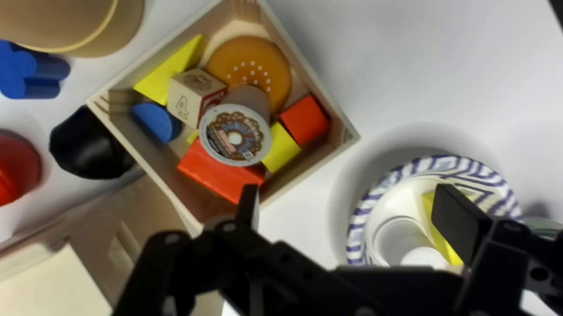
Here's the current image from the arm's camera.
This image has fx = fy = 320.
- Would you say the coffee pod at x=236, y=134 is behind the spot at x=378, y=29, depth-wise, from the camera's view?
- No
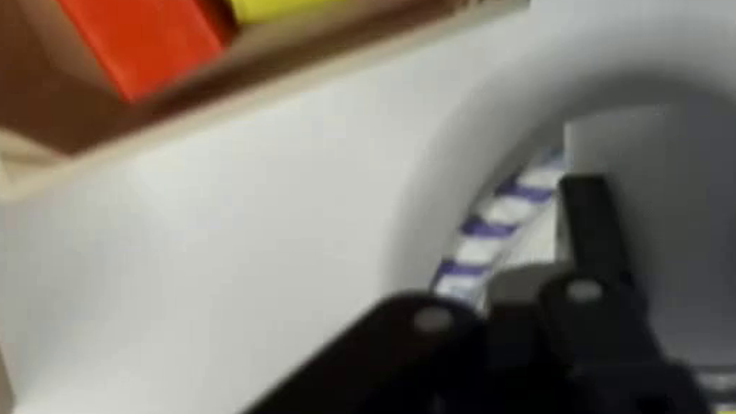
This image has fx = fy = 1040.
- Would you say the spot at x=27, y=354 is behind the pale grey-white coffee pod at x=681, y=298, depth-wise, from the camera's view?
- Yes
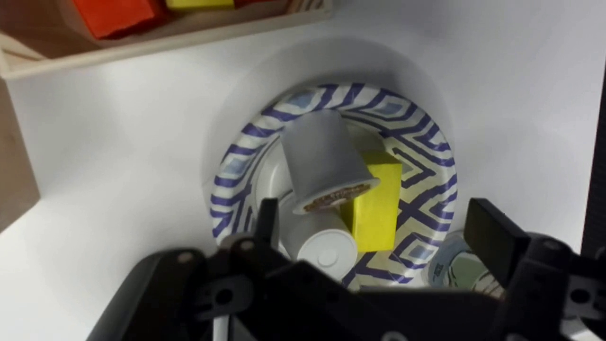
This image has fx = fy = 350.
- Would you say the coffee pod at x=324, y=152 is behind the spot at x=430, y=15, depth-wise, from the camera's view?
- No
